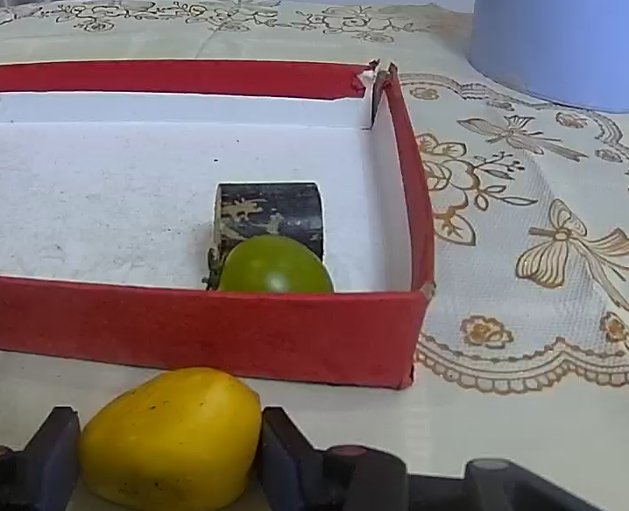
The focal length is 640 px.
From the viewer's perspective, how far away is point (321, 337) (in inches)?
6.98

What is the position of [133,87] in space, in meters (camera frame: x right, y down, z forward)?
(-0.094, -0.091, 0.331)

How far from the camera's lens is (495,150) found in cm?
34.2

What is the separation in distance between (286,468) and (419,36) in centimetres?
49.2

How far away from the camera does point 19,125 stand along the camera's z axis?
331mm

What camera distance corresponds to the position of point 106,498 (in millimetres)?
136

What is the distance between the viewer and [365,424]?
0.590 feet

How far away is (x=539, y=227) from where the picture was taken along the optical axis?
10.82 inches

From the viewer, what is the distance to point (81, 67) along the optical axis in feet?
1.072

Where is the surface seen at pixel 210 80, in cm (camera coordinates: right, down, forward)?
(-5.2, -9.2, 33.1)

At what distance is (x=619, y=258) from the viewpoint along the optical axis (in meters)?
0.263

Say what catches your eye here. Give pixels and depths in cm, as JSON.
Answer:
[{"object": "yellow fruit", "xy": [174, 451], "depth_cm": 12.4}, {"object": "green fruit", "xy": [275, 269], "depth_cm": 18.3}, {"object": "dark cylinder", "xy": [270, 215], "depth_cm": 20.7}]

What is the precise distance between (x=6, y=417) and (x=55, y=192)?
0.132m

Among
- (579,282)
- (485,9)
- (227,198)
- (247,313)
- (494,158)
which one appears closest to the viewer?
(247,313)

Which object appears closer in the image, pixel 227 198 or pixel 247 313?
pixel 247 313

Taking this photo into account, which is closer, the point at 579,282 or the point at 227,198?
the point at 227,198

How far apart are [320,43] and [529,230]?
290mm

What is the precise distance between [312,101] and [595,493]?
239 millimetres
